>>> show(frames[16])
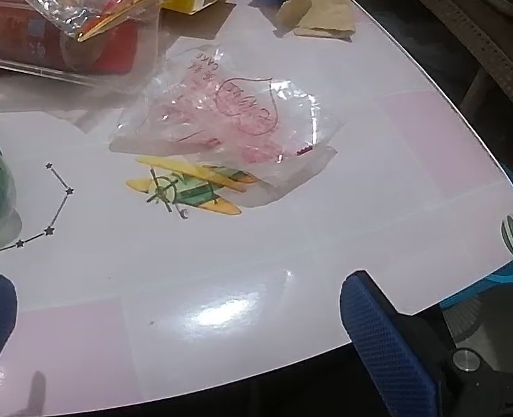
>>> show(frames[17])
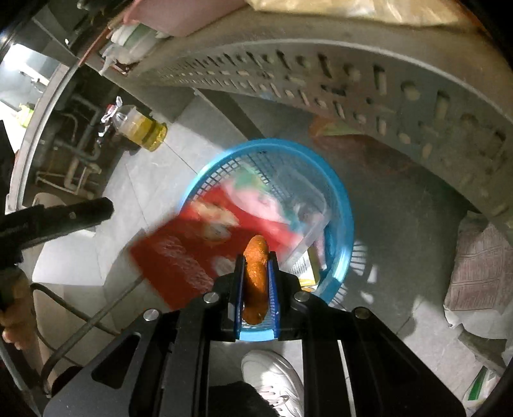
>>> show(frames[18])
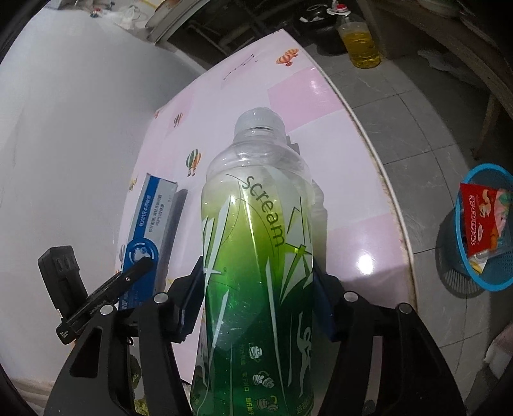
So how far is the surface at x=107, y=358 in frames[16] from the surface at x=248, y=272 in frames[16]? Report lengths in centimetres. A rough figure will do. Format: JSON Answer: {"value_cm": 8}
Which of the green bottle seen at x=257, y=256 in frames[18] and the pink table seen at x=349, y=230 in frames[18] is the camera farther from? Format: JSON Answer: {"value": "pink table"}
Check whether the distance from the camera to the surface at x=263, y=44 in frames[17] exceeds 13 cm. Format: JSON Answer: {"value": false}
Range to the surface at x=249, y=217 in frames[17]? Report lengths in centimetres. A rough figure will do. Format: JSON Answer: {"value_cm": 25}
